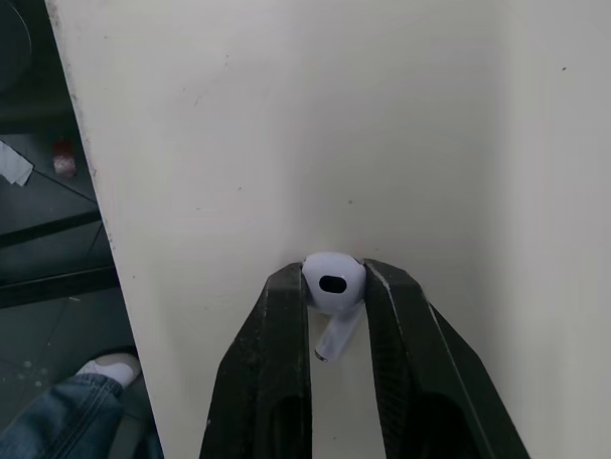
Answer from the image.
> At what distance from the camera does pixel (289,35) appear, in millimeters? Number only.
92
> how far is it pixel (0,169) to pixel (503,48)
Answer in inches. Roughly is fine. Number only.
36
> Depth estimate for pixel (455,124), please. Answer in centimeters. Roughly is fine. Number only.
10
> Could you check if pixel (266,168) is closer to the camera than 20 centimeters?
Yes.
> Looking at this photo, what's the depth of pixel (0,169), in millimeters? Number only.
743
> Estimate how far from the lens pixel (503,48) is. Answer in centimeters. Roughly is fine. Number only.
9
